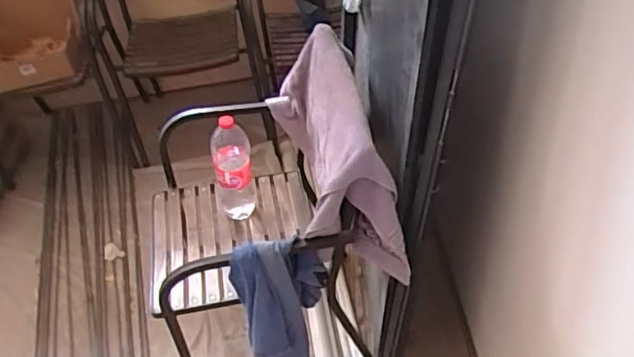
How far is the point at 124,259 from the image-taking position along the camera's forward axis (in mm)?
2027

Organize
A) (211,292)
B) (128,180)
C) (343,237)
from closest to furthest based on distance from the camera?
(343,237)
(211,292)
(128,180)

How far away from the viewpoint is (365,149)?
1074 mm

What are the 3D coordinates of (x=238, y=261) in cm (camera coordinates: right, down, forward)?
(-15.0, 15.8, 114.3)

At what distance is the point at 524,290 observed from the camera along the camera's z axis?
119.3cm

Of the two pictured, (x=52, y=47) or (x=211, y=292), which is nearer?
(x=211, y=292)

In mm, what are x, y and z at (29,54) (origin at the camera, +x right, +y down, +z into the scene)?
(-979, -421, 2095)

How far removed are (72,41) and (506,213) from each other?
5.268 feet

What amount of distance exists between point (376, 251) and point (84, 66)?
141.7 centimetres

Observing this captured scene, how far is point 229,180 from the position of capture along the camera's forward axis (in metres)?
1.38

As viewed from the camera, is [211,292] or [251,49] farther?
[251,49]

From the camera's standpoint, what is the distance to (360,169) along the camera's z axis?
1076mm

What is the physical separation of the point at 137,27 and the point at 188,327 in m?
1.12

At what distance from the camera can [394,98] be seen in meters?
1.27

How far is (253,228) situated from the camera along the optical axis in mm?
1534

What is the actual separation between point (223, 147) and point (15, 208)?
117.3cm

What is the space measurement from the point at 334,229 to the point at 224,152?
372mm

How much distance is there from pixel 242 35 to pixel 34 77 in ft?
2.30

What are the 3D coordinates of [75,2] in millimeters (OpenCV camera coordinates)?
(-813, -595, 2073)

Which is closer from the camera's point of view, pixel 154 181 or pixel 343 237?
pixel 343 237

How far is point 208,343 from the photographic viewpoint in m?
1.74

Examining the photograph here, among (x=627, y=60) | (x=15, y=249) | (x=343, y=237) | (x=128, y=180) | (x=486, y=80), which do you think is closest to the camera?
(x=627, y=60)

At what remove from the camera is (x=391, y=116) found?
129.7cm
